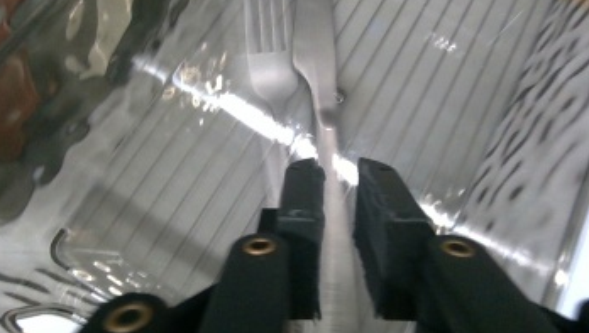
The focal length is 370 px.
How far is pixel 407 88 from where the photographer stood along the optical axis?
7.02 inches

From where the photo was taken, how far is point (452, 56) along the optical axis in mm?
183

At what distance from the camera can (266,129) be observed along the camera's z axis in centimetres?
17.2

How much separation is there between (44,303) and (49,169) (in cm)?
6.2

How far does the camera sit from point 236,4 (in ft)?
0.614

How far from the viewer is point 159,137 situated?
17.0cm

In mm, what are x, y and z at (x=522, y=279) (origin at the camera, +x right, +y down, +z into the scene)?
(64, 32, 102)

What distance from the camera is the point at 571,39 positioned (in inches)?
5.88

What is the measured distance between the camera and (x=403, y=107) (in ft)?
0.577

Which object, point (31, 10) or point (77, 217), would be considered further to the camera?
point (77, 217)

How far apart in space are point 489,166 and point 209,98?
0.132 metres

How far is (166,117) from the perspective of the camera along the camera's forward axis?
17.2 centimetres

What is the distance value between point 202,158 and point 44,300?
0.078 meters

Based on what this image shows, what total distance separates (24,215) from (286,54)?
0.138 metres

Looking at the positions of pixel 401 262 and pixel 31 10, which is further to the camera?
pixel 31 10

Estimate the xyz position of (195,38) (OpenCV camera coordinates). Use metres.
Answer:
(-0.049, -0.064, 0.182)

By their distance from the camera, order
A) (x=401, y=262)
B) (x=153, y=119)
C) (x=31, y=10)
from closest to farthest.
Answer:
1. (x=401, y=262)
2. (x=31, y=10)
3. (x=153, y=119)
